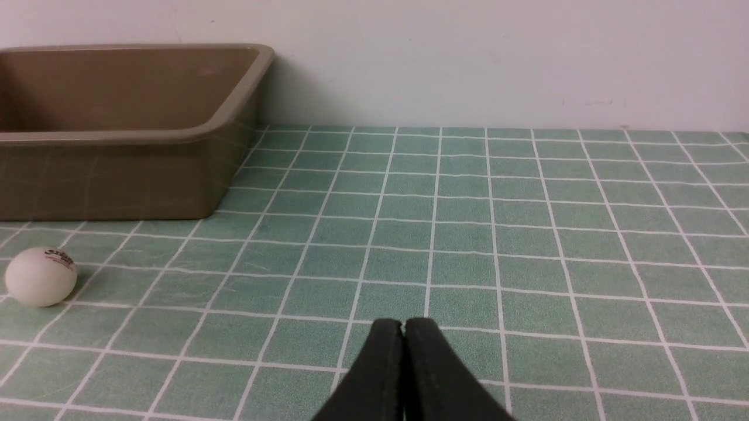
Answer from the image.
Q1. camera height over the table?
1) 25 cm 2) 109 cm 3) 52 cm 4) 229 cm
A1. 1)

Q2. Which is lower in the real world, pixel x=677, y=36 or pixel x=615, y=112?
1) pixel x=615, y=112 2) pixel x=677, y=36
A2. 1)

